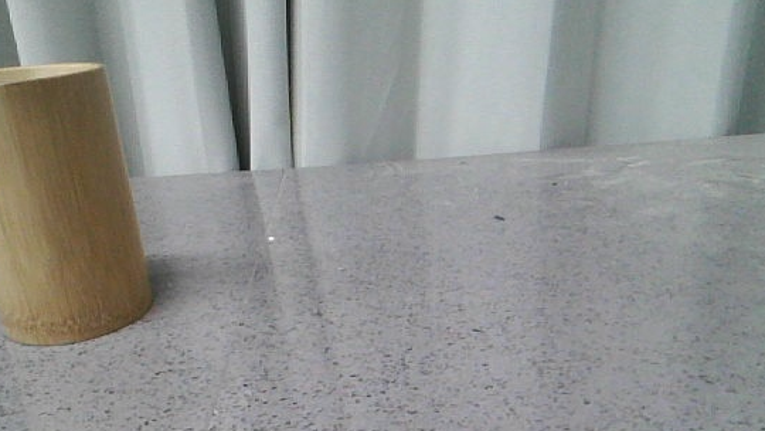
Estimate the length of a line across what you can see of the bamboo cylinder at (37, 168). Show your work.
True span ≈ 14.7 cm
Endpoints: (12, 67), (80, 341)
Apparent span = √((80 - 12)² + (341 - 67)²) = 282 px
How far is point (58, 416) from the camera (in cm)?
29.8
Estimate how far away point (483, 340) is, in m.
0.33
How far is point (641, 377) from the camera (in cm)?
29.5
